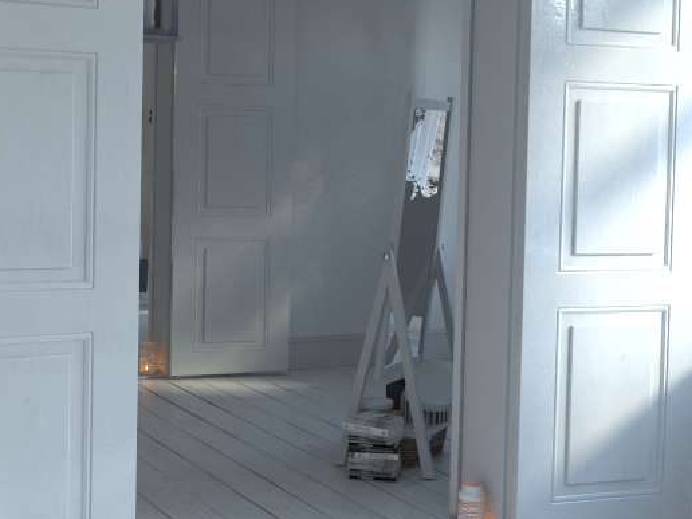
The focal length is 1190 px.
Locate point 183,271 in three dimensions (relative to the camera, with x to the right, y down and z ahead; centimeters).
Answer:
(-88, 6, 641)

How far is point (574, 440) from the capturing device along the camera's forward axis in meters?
3.87

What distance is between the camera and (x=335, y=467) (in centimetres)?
476

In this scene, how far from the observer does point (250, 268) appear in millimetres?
6540

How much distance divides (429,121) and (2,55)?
7.37 feet

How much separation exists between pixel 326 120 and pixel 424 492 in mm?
2949

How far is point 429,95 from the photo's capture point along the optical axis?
7.18m

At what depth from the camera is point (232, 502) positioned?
14.0 feet

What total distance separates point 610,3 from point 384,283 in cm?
143

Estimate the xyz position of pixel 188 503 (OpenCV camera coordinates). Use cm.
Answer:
(-56, 86, 421)

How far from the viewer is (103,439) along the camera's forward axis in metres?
3.11

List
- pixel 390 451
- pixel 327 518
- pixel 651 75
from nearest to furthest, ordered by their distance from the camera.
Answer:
pixel 651 75, pixel 327 518, pixel 390 451

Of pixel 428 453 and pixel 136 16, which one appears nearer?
pixel 136 16

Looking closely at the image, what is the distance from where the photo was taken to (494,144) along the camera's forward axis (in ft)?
12.7

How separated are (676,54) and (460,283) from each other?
3.39ft

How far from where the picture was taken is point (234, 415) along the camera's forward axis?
222 inches

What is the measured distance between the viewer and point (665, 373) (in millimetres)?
3975

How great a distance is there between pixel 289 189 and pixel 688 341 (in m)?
3.04

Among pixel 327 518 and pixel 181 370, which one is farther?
pixel 181 370

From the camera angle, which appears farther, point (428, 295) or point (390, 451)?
point (428, 295)

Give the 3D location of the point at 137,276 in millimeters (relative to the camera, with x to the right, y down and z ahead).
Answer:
(-548, 45, 3112)

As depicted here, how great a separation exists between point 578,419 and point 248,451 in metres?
1.62

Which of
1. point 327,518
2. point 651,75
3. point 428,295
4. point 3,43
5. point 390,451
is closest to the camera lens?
point 3,43
